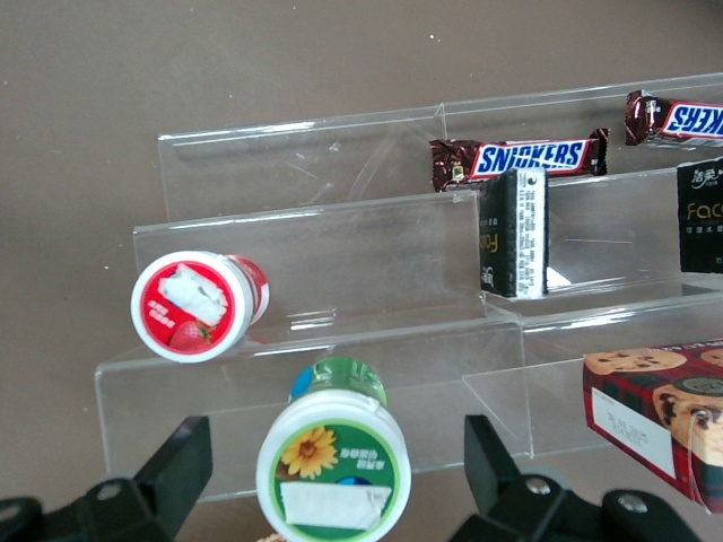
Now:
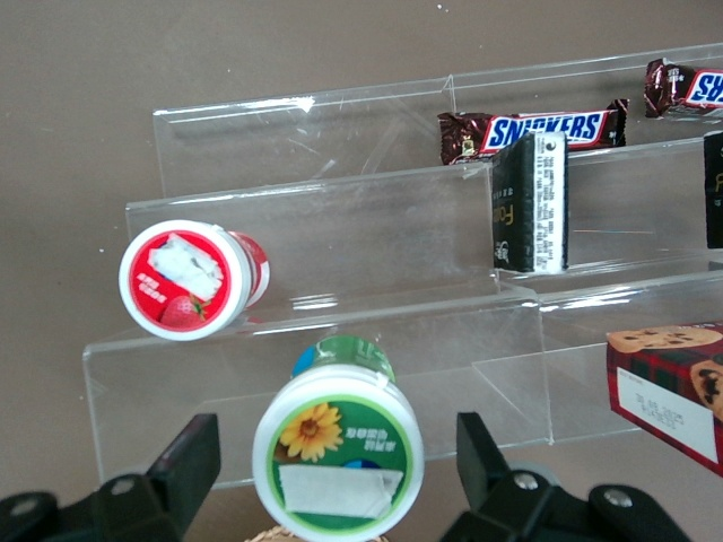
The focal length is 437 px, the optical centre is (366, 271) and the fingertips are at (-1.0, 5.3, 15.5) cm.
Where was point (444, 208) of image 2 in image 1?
[434, 233]
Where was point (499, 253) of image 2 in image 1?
[485, 277]
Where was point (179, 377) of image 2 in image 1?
[184, 395]
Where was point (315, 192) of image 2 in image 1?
[313, 217]
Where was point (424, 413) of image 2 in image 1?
[413, 429]
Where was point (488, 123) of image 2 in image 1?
[477, 151]
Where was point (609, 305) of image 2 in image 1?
[587, 327]
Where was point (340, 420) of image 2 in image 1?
[335, 441]
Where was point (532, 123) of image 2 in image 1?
[518, 151]
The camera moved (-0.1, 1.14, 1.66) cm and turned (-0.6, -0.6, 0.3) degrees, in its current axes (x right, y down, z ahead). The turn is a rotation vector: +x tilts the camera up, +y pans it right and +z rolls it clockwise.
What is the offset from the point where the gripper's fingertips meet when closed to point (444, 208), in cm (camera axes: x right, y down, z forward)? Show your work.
Same point in image 1: (434, 233)
Lens distortion: small
Corrected for the turn = (434, 233) rotated by (0.6, 0.6, -0.3) degrees = (439, 228)
Parallax in y = 228 − 208 = 20 px
Pixels from centre = 228 − 271 = -43 px
Depth = (focal length × move down − pixels from centre × move ahead) ÷ parallax = (437 × 1.14 − (-43) × 1.66) ÷ 20 = (498.18 − (-71.38)) ÷ 20 = 569.56 ÷ 20 = 28.5 cm
Right of the camera = (x − centre x) × depth ÷ focal length = (444 − 366) × 28.5 ÷ 437 = 5.1 cm
Down from the camera = (y − centre y) × depth ÷ focal length = (208 − 271) × 28.5 ÷ 437 = -4.1 cm
Offset = (right, down, depth) − fingertips = (5.1, -4.1, 28.5) − (-1.0, 5.3, 15.5) = (6.1, -9.4, 13.0) cm
Would closing now pinch that exact spot? no
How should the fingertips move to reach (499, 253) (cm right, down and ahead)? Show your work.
Same point in image 1: (485, 277)
Lens distortion: small
Corrected for the turn = (485, 277) rotated by (0.6, 0.6, -0.3) degrees = (490, 272)
Parallax in y = 272 − 253 = 19 px
Pixels from centre = 272 − 271 = 1 px
Depth = (focal length × move down − pixels from centre × move ahead) ÷ parallax = (437 × 1.14 − 1 × 1.66) ÷ 19 = (498.18 − 1.66) ÷ 19 = 496.52 ÷ 19 = 26.1 cm
Right of the camera = (x − centre x) × depth ÷ focal length = (499 − 366) × 26.1 ÷ 437 = 7.9 cm
Down from the camera = (y − centre y) × depth ÷ focal length = (253 − 271) × 26.1 ÷ 437 = -1.1 cm
Offset = (right, down, depth) − fingertips = (7.9, -1.1, 26.1) − (-1.0, 5.3, 15.5) = (8.9, -6.4, 10.6) cm
Would closing now pinch that exact spot? no
